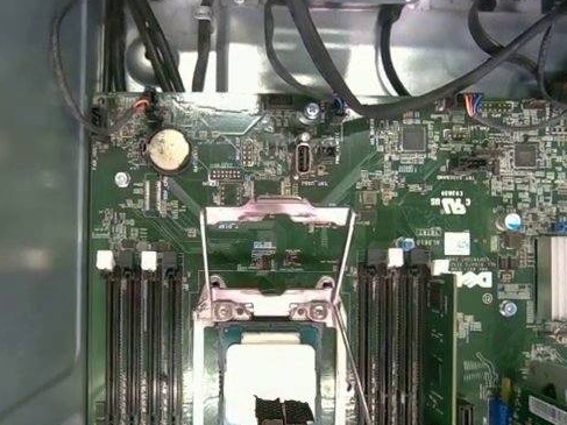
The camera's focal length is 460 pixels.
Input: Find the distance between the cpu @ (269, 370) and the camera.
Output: Approximately 218 mm.
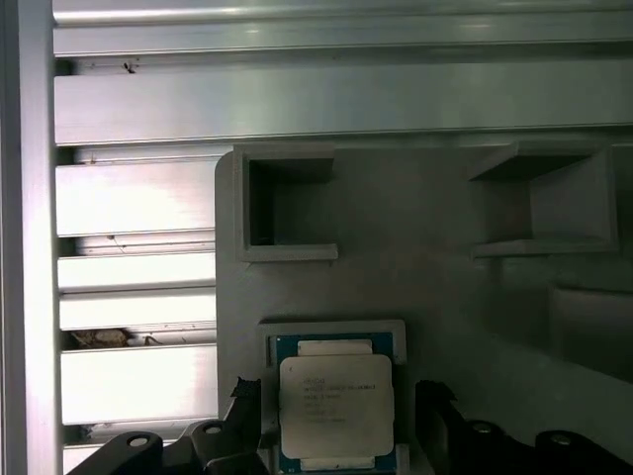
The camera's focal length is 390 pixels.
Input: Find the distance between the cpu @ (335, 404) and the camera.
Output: Approximately 147 mm.
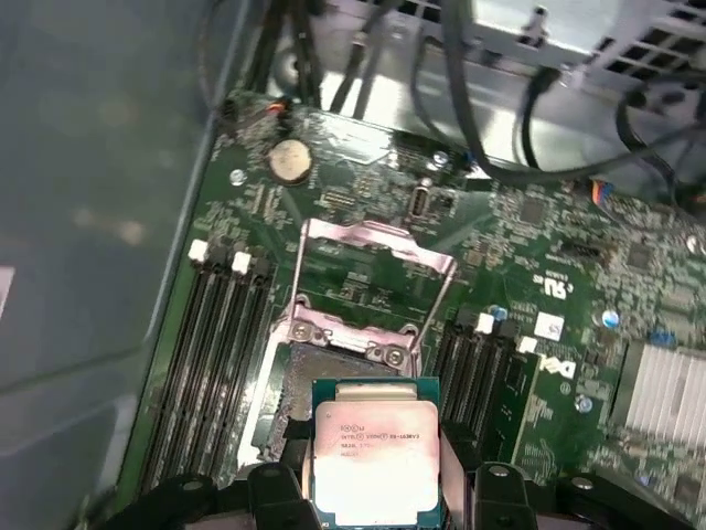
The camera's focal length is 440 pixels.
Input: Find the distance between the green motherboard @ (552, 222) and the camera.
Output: Approximately 220 mm.
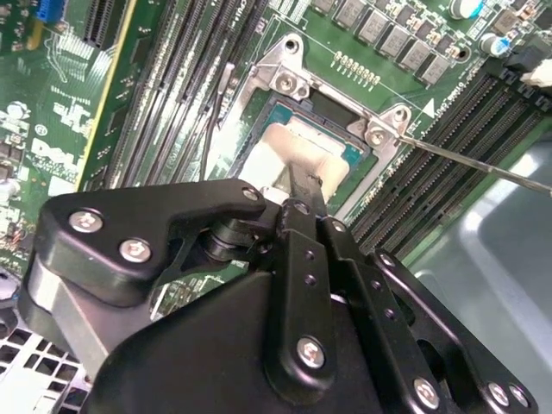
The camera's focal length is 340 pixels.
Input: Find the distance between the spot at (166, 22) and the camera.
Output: Approximately 133 mm.
